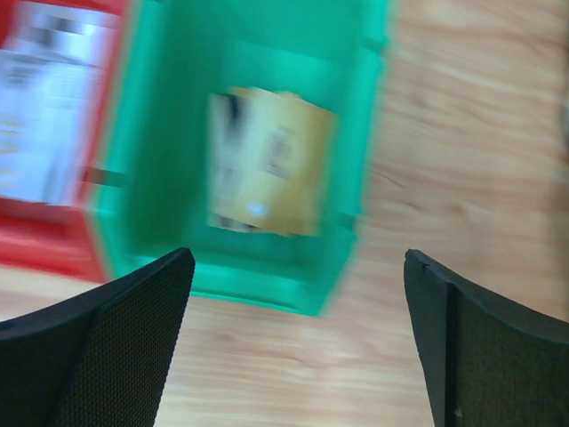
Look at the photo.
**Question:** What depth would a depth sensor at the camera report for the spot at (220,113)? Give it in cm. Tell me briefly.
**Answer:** Roughly 24.7cm.

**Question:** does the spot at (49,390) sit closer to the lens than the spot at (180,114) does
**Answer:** Yes

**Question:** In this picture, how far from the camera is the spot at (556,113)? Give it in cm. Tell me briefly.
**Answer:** Estimated at 27.4cm.

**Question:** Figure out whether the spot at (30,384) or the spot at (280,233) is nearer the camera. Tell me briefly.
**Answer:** The spot at (30,384) is nearer the lens.

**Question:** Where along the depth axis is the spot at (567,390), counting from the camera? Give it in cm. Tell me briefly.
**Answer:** Somewhere near 5.2cm.

